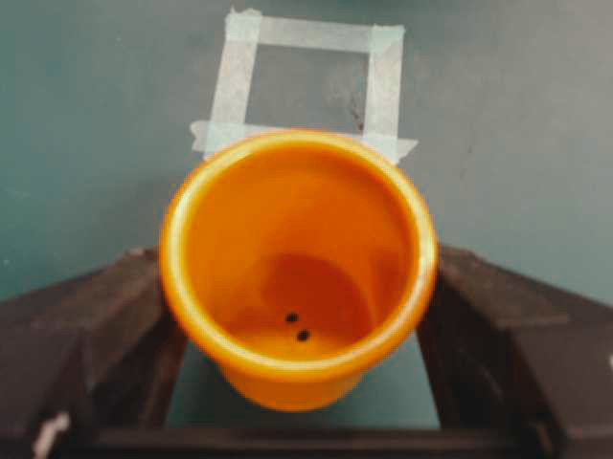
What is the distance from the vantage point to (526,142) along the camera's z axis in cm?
20.9

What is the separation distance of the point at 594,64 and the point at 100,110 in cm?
17.7

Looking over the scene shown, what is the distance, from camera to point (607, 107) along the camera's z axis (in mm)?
214

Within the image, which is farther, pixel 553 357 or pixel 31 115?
pixel 31 115

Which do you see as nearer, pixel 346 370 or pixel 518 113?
pixel 346 370

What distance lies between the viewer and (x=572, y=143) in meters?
0.209

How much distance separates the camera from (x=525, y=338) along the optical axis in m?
0.083

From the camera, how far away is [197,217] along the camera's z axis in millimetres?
130

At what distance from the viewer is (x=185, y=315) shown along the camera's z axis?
0.114 meters

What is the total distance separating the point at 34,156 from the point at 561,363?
0.183m

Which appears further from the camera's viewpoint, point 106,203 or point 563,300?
point 106,203

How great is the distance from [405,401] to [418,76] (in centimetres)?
11.2

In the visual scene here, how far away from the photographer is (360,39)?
0.223 meters

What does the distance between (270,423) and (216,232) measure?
69 mm

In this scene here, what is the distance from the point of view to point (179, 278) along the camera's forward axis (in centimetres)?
11.7

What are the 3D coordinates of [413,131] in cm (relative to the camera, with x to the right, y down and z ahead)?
(4.1, -3.2, 21.0)

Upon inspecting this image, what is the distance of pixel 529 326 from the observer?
3.39 inches

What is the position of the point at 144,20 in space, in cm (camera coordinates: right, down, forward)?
(-5.6, -7.6, 22.5)

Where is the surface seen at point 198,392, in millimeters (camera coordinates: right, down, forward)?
(-29, 50, 182)

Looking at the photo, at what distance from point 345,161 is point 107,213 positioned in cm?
9.7

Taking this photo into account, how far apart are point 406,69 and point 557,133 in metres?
0.057

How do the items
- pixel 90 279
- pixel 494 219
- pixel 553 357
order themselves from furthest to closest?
pixel 494 219
pixel 90 279
pixel 553 357

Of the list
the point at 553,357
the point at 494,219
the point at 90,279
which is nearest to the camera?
the point at 553,357
